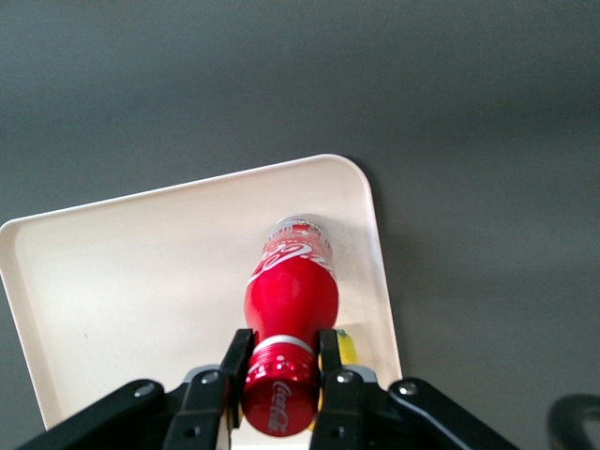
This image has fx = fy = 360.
Please compare pixel column 170, row 77 and pixel column 286, row 365 and say which is nearer to the camera. Reply in plain English. Answer: Pixel column 286, row 365 is closer.
Which one is more in the foreground, pixel column 440, row 244 or pixel column 232, row 386? Reply in plain English. Answer: That would be pixel column 232, row 386.
Pixel column 55, row 212 — depth? Reply in plain English. Answer: Somewhere near 13.6 inches.
What's the distance from my viewpoint to pixel column 345, row 179? Reply in plain English. Answer: 11.6 inches or so.
What depth would a depth sensor at the camera report for pixel column 558, row 345? Reply in plain English. Answer: About 11.2 inches.
distance from pixel column 232, row 386 to pixel column 170, row 77? Reply in plain English. Answer: They're about 11.0 inches apart.
How much distance lies between pixel column 558, row 345 and pixel column 345, row 179, point to point? Reply in plain English. Answer: 8.4 inches or so.
Pixel column 440, row 244 is how far from pixel column 55, row 212? Reply in plain English. Answer: My estimate is 14.0 inches.
